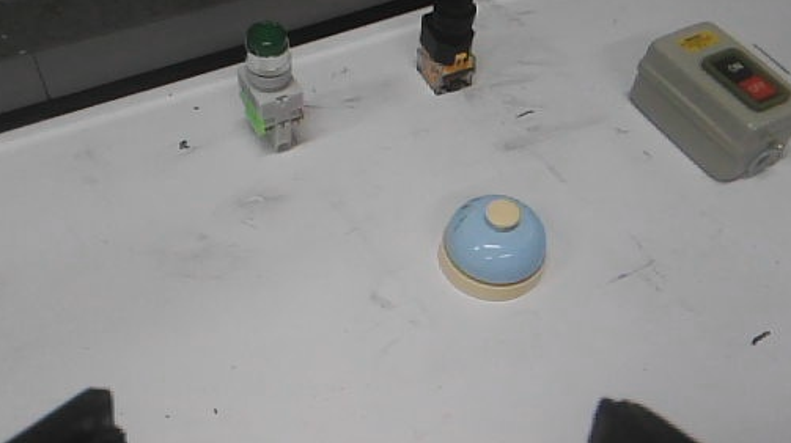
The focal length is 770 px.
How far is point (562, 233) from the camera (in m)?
0.48
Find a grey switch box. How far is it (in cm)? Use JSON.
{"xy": [703, 88], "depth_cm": 48.6}
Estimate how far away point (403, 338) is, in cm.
42.8
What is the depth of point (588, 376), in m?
0.42
